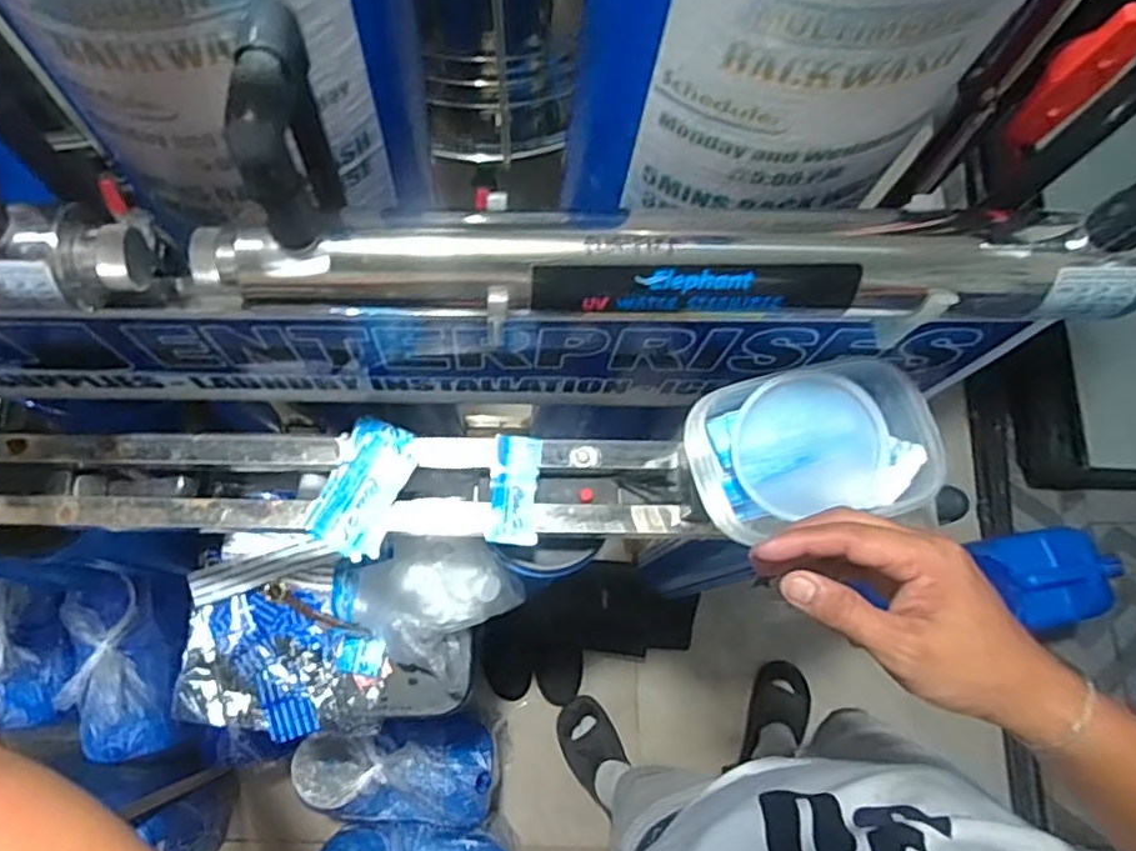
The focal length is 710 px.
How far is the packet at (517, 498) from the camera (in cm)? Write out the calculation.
Endpoints: (519, 436), (511, 546)
Real span ≈ 9.6 cm
Apparent span = √((519 - 511)² + (546 - 436)²) = 110 px
Depth = focal length × real span / apparent span = 710 × 9.6 / 110 = 62.0 cm
